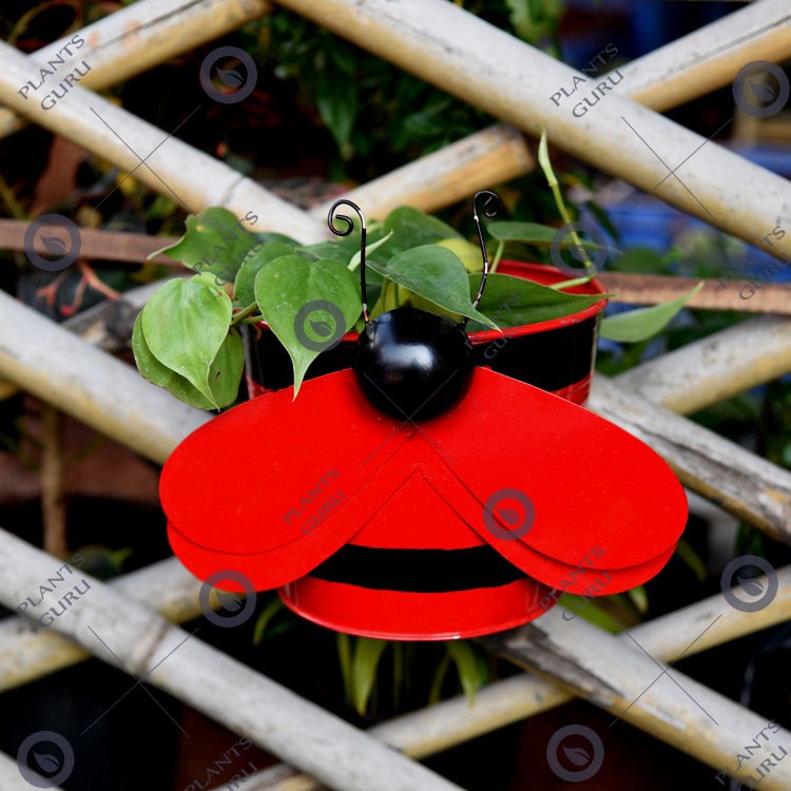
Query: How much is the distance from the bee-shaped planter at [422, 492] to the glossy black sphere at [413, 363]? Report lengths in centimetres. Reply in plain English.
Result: It's about 6.6 centimeters.
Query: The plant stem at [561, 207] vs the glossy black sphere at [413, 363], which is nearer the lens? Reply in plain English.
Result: the glossy black sphere
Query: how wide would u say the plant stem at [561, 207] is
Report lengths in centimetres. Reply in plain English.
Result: The plant stem at [561, 207]: about 0.4 centimeters.
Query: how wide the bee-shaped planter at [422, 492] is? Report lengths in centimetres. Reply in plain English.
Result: Something like 23.2 centimeters.
